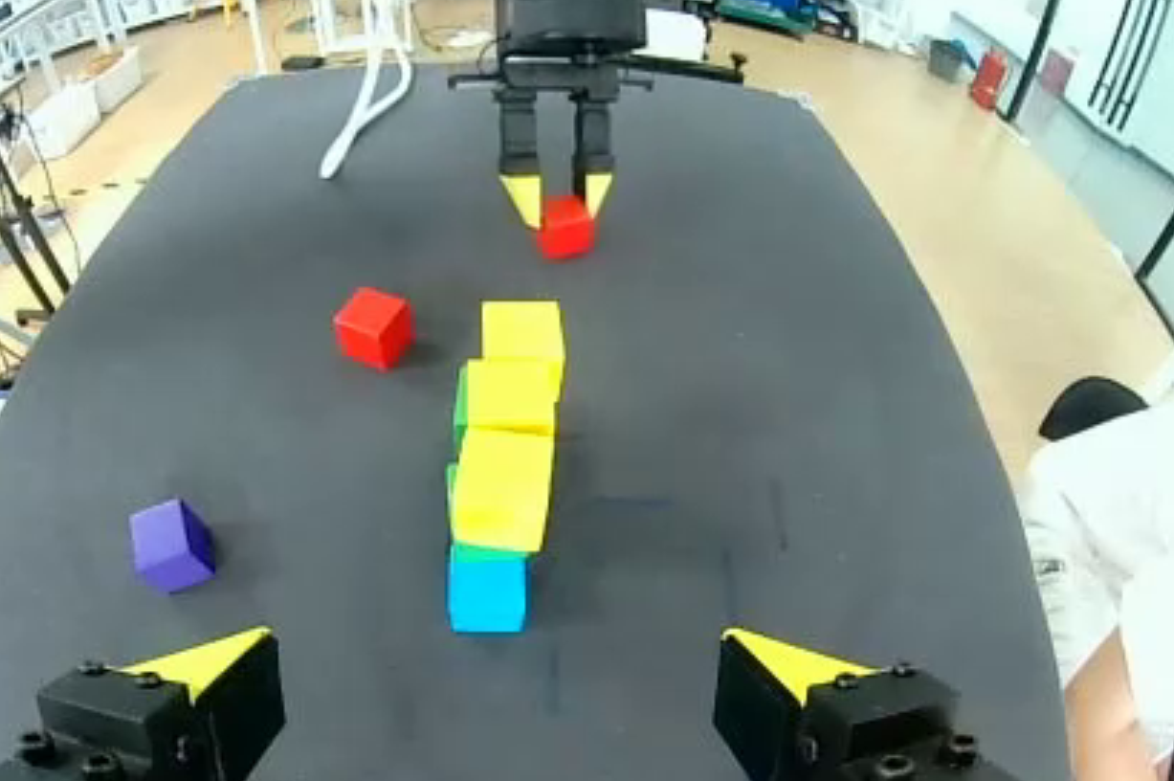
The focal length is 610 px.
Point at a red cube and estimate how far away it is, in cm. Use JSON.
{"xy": [377, 320], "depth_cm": 31.6}
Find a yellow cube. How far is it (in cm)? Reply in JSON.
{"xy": [506, 469], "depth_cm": 19.7}
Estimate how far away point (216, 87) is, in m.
2.29
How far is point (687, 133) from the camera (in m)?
0.51
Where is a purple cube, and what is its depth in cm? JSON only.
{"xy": [173, 549], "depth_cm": 23.3}
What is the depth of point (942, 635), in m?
0.25
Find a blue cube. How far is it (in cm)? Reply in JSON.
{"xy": [486, 578], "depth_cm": 23.5}
